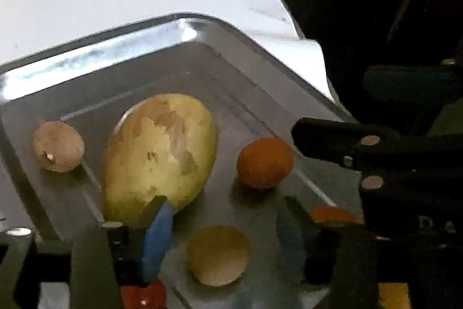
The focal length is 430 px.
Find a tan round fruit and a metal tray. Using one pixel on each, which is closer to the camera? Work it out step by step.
Tan round fruit: at (218, 250), depth ≈ 18.0 cm
Metal tray: at (83, 83), depth ≈ 27.5 cm
Depths: 18.0 < 27.5
Closer: tan round fruit
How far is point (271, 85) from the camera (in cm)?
30.0
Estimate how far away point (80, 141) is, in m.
0.212
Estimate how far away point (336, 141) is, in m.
0.175
